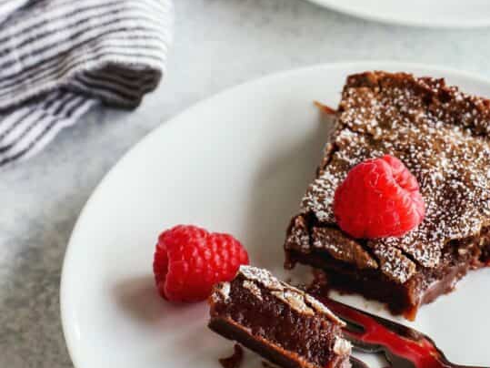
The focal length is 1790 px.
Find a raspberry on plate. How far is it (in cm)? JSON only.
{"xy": [195, 261], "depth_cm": 49.8}
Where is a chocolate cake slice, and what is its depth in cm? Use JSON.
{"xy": [455, 181], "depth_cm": 51.8}
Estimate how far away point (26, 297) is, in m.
0.532
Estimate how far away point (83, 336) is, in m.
0.493
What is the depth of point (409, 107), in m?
0.542
